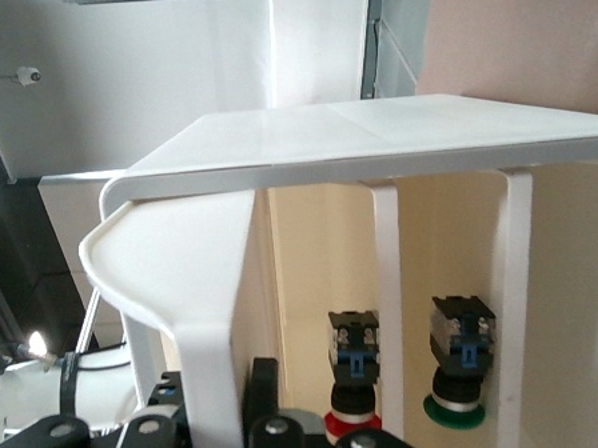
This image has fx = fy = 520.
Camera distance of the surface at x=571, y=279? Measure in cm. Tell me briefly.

Close to 33.8 centimetres.

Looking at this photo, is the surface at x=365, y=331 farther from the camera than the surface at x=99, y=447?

yes

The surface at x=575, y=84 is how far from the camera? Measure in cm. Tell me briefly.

36.4 centimetres or so.

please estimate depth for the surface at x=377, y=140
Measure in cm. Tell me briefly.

Around 27.9 centimetres.

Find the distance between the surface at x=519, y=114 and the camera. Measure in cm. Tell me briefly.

About 33.5 centimetres.

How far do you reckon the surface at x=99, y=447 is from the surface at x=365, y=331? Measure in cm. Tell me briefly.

Around 23.8 centimetres, point to point.

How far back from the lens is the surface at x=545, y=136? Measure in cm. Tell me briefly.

Roughly 25.0 centimetres.

